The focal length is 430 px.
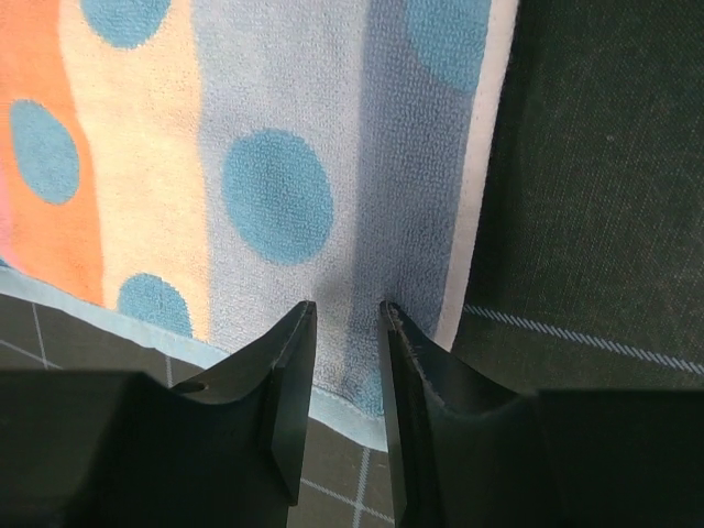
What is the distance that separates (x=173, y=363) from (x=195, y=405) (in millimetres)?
191

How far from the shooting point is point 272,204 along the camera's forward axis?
14.9 cm

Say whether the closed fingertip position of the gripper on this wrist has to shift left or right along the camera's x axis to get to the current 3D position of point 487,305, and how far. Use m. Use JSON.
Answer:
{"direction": "right", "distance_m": 0.046}

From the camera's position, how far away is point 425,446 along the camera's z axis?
66 mm

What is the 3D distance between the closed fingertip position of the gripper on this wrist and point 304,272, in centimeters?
2.1

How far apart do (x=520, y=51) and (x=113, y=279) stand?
18.8 centimetres

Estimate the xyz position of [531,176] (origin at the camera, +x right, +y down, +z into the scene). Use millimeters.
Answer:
(51, -25, 122)

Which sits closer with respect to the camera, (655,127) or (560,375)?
(655,127)

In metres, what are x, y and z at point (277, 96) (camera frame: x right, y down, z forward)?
(-0.024, -0.053, 0.136)

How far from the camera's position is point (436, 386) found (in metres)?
0.080

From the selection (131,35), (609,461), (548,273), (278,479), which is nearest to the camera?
(609,461)

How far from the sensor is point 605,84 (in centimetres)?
10.9

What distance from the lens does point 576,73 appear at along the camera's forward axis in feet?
0.363

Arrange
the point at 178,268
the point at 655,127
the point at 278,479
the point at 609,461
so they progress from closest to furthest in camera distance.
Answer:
the point at 609,461 → the point at 278,479 → the point at 655,127 → the point at 178,268

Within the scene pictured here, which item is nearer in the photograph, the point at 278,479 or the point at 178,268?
the point at 278,479

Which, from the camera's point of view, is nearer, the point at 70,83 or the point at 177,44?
the point at 177,44

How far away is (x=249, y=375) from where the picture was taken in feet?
0.270

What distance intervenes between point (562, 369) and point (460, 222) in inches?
2.29

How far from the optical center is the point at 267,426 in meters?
0.074

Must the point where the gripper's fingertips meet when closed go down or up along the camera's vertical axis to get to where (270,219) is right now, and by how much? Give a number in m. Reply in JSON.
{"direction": "up", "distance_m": 0.033}

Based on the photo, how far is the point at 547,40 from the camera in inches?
4.37

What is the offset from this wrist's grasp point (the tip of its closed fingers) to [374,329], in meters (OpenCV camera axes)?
(0.010, 0.005, -0.001)

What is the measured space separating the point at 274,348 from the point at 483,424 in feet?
0.213

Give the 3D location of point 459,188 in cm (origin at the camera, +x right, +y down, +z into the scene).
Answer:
(3.0, -2.1, 12.3)

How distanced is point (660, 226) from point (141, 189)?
0.586 feet

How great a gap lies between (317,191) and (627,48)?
92mm

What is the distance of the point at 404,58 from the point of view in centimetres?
11.7
